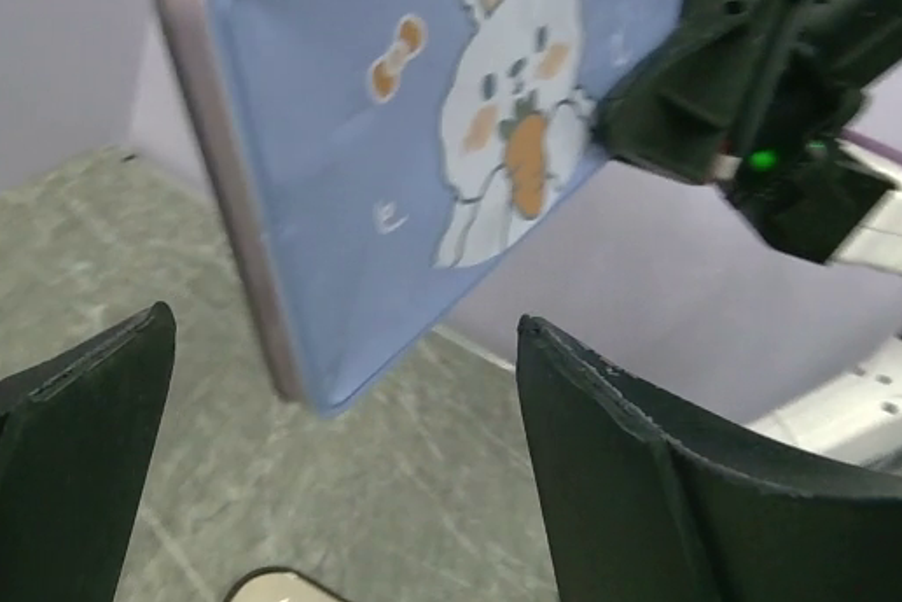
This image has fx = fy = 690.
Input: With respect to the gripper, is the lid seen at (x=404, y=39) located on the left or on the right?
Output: right
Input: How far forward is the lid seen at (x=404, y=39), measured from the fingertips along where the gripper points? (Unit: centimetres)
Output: 3.7
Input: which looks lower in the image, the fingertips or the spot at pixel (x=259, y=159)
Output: the fingertips
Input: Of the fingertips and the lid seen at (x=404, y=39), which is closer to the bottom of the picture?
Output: the fingertips
